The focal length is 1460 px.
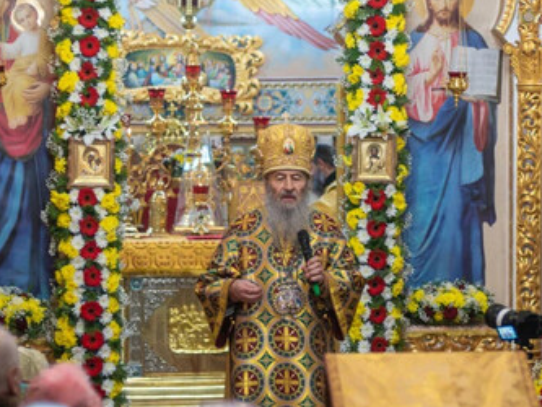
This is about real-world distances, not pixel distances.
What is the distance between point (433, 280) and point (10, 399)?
714 centimetres

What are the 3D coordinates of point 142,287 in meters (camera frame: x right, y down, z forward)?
(-1.09, 0.71, 12.54)

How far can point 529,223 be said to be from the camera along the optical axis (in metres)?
11.5

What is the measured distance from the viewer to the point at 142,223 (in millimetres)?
13643

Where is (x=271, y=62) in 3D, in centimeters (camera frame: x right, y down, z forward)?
(0, -143, 1482)

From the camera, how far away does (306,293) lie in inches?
323

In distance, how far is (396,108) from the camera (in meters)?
10.9

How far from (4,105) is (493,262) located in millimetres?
4013

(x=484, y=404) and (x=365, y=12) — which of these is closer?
(x=484, y=404)

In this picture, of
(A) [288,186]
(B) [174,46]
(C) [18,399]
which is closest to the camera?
(C) [18,399]

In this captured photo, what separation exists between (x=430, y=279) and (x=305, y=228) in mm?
3605

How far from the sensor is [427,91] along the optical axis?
11.6 metres

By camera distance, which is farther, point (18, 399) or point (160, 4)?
point (160, 4)

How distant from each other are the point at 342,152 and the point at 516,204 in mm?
1493

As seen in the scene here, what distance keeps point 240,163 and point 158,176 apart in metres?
1.00

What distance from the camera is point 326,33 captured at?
14804 mm

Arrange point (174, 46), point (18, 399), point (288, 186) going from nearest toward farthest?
point (18, 399) → point (288, 186) → point (174, 46)

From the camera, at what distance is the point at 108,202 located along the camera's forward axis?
35.1 ft

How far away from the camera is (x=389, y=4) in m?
10.8

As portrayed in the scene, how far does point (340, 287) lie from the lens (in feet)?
26.3

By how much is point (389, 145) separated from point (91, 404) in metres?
6.81

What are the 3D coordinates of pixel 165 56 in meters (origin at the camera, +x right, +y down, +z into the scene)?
(-1.06, -1.47, 14.72)

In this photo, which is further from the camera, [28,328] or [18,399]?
[28,328]
